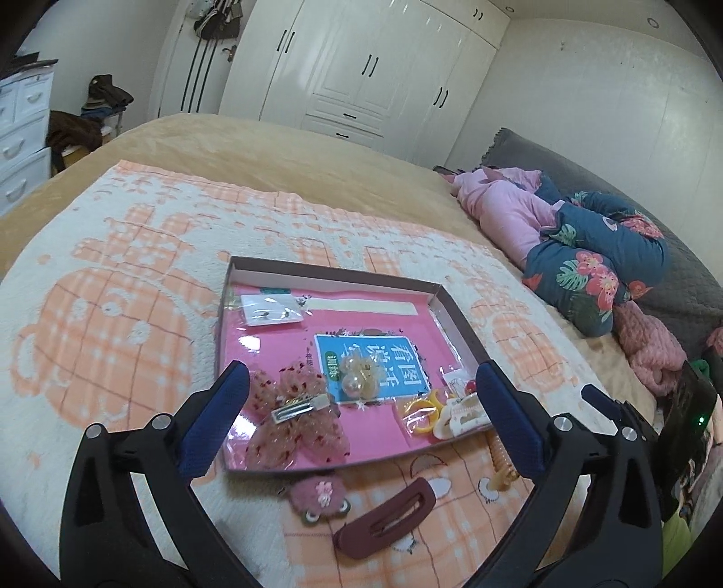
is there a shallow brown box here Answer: Yes.
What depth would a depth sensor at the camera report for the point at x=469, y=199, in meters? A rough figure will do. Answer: 1.09 meters or so.
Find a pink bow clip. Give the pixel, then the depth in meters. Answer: x=294, y=421, 0.19 meters
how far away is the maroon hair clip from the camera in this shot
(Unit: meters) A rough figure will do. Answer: Roughly 0.15 meters.
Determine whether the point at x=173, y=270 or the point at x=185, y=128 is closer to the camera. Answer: Closer: the point at x=173, y=270
